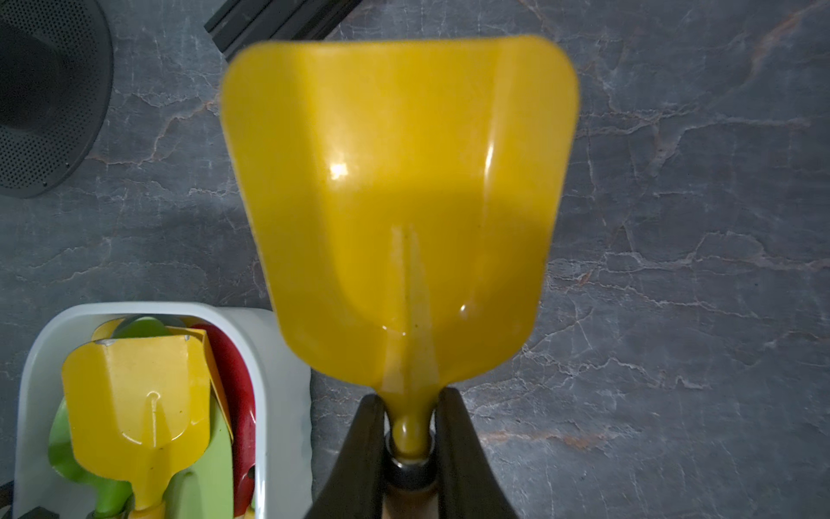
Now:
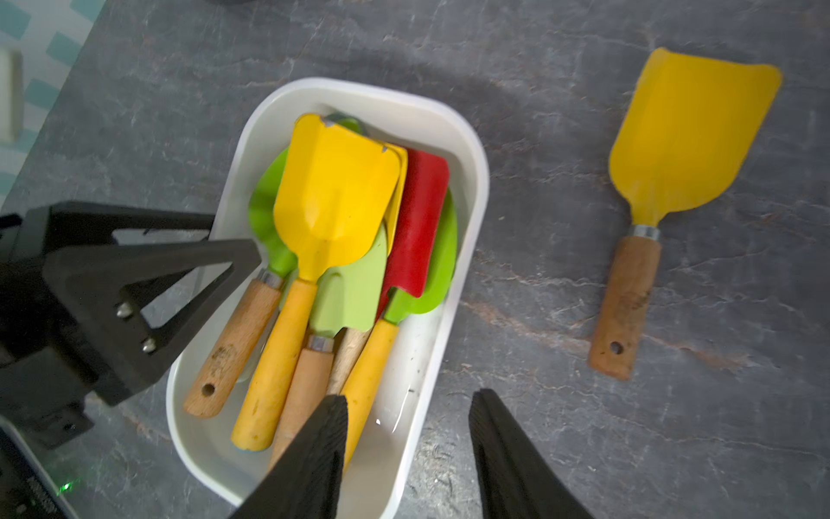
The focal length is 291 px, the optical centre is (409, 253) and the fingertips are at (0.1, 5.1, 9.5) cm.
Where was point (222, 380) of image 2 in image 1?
out of view
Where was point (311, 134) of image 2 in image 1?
[92, 362]
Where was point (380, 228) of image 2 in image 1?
[214, 413]
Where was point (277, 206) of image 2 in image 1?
[76, 450]
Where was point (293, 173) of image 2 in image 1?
[87, 407]
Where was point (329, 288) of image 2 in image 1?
[181, 496]
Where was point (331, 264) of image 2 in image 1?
[175, 469]
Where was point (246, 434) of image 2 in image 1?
out of view
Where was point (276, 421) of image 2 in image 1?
out of view
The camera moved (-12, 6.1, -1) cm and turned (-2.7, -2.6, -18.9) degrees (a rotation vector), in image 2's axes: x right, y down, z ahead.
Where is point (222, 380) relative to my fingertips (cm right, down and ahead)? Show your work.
Match in image 1: out of view, so can't triangulate
Estimated depth ≈ 17.9 cm
Right of the camera ≈ -11.5 cm
Down from the camera ≈ 7.3 cm
Offset = (right, down, depth) - fingertips = (-11.5, 7.3, 17.9) - (0.1, 5.1, 9.5) = (-11.6, 2.2, 8.4) cm
Between the fingers? no
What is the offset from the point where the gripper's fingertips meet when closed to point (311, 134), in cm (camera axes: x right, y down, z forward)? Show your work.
Match in image 1: (92, 362)
Lens distortion: small
Without the rotation = (92, 362) rotated by (2.7, 2.6, 18.9) degrees = (107, 242)
Disparity in x = 107 - 311 = -204 px
Pixels from centre = 107 - 409 = -302 px
Depth = (focal length * move right - pixels from centre * move ahead) / disparity = (291 * (-12) - (-302) * (-1)) / (-204) = (-3492 - 302) / (-204) = -3794 / (-204) = 18.6 cm
Right of the camera ≈ -6.3 cm
Down from the camera ≈ -7.1 cm
Offset = (right, down, depth) - fingertips = (-6.3, -7.1, 18.6) - (0.1, 5.1, 9.5) = (-6.4, -12.2, 9.1) cm
Between the fingers? no
